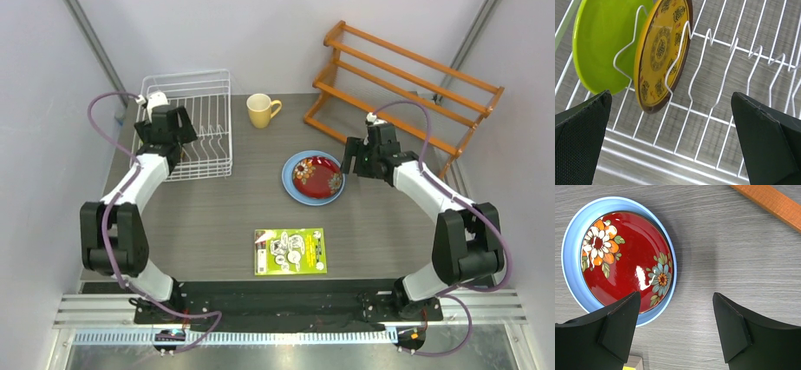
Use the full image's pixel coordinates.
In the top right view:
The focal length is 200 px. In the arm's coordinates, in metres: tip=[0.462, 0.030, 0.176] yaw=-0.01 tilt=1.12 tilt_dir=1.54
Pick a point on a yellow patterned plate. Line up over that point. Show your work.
Yellow patterned plate: at (663, 46)
Going straight down, the gripper lands at: (670, 109)
Offset right in the image ~ -0.011 m
Offset up in the image ~ 0.071 m
Image right, in the arm's axes = (cos(yaw), sin(yaw)) = (cos(-0.01), sin(-0.01)) = (1.000, -0.010)
Image up, in the arm's axes = (-sin(yaw), cos(yaw)) = (0.010, 1.000)
Move = offset right * image right + offset up * image up = -0.011 * (1.000, -0.010) + 0.071 * (0.010, 1.000) = (-0.010, 0.071) m
Goal = tip + move = (0.462, 0.030) + (-0.010, 0.071) = (0.452, 0.101) m
Length of the move = sqrt((-0.010)**2 + 0.071**2) = 0.072 m
Lined up to begin with (within 0.02 m)? 0.072 >= 0.02, so no
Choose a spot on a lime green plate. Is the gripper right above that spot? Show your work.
Lime green plate: at (606, 25)
Going straight down, the gripper lands at: (670, 109)
Offset right in the image ~ -0.068 m
Offset up in the image ~ 0.078 m
Image right, in the arm's axes = (cos(yaw), sin(yaw)) = (cos(-0.01), sin(-0.01)) = (1.000, -0.010)
Image up, in the arm's axes = (-sin(yaw), cos(yaw)) = (0.010, 1.000)
Move = offset right * image right + offset up * image up = -0.068 * (1.000, -0.010) + 0.078 * (0.010, 1.000) = (-0.067, 0.079) m
Goal = tip + move = (0.462, 0.030) + (-0.067, 0.079) = (0.395, 0.109) m
Length of the move = sqrt((-0.067)**2 + 0.079**2) = 0.104 m
Lined up (within 0.02 m)? 0.104 >= 0.02, so no
